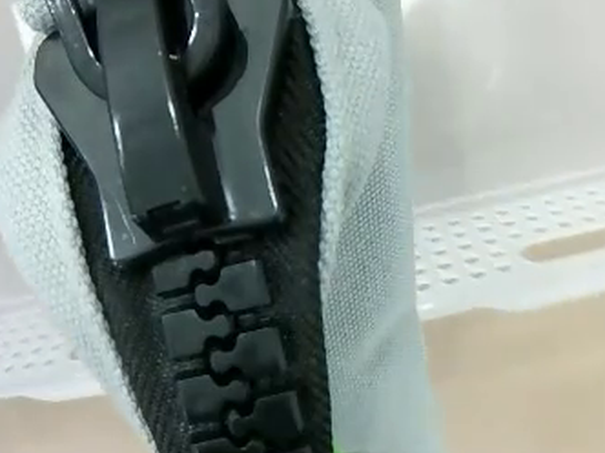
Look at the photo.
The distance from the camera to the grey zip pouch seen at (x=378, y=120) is 0.099 meters.
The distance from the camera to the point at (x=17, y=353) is 0.305 meters.
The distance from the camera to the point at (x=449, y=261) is 0.288 meters.
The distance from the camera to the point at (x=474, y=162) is 0.317 meters.
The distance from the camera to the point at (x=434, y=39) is 0.295 meters.
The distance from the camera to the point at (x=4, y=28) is 0.289 meters.
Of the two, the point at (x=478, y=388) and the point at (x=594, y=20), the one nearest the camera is the point at (x=594, y=20).
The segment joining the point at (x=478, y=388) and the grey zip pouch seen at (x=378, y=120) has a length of 0.312 meters.
